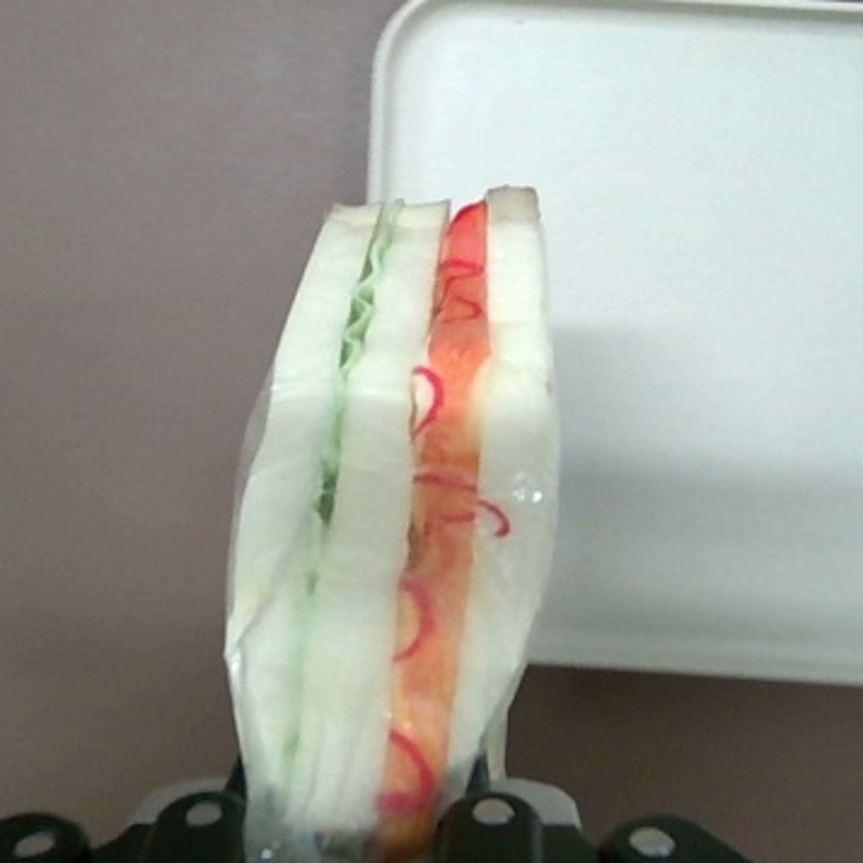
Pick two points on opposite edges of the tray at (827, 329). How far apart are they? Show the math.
Physical span ≈ 27.1 cm
Edge pixels: (776, 678), (813, 2)
Span in the image = √((813 − 776)² + (678 − 2)²) = 677 px
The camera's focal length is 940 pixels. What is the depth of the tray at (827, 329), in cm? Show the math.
Distance = focal length × physical span / span in the image = 940 × 27.1 / 677 = 37.6 cm
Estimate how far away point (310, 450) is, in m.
0.160
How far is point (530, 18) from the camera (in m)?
0.355
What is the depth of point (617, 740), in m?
0.411
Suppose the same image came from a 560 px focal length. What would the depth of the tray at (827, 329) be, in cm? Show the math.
Distance = focal length × physical span / span in the image = 560 × 27.1 / 677 = 22.4 cm
